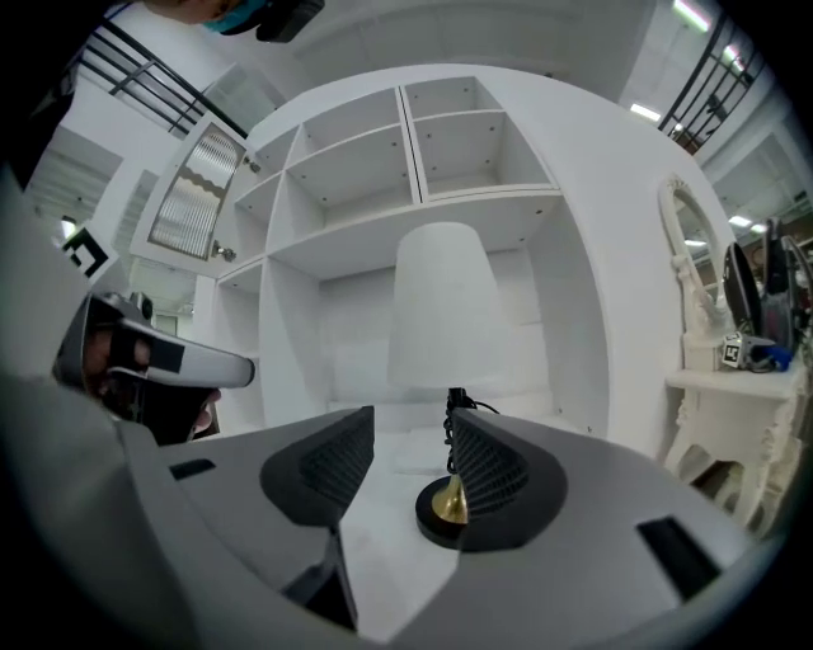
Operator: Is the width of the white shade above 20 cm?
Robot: No
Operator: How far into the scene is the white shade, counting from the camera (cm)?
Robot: 18.1 cm
